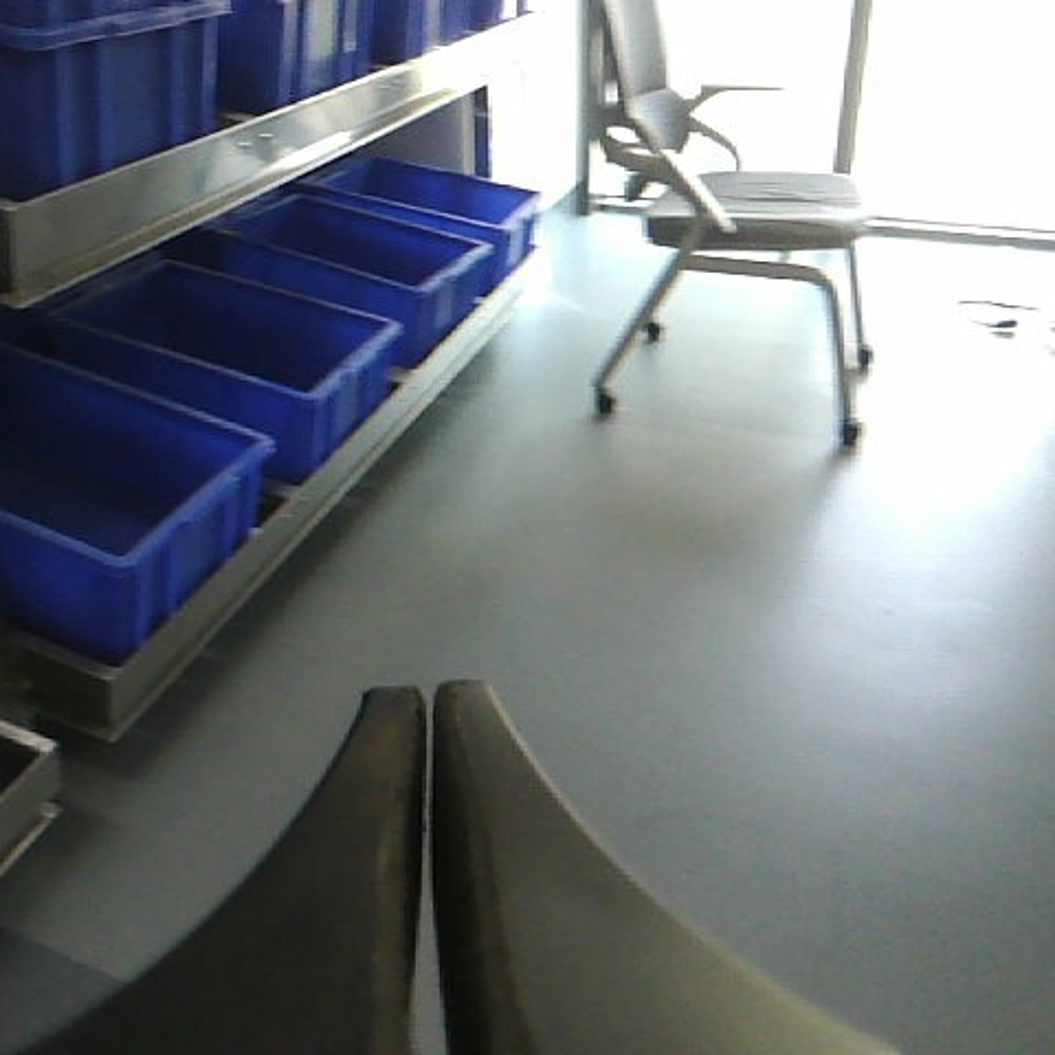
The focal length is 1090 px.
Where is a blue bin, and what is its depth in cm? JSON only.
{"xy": [282, 363], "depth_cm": 199.5}
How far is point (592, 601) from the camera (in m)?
1.807
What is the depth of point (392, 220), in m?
2.338
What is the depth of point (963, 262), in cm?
322.5
